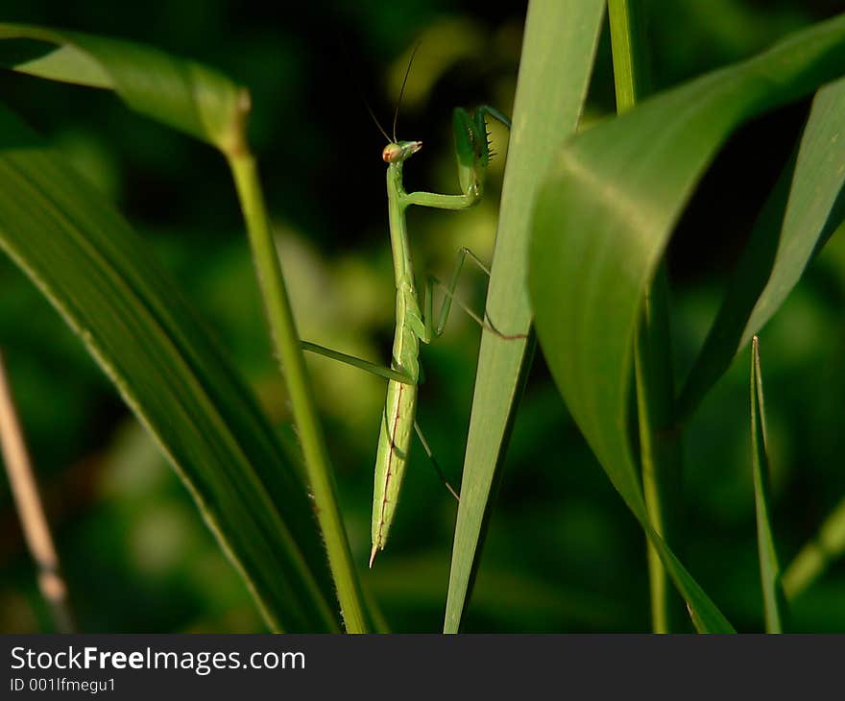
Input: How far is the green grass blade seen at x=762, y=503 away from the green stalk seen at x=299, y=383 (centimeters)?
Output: It's about 7.8 centimetres.
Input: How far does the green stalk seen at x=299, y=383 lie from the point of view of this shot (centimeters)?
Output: I'd say 17.4 centimetres.
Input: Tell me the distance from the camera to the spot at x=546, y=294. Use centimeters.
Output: I'd estimate 17.0 centimetres.
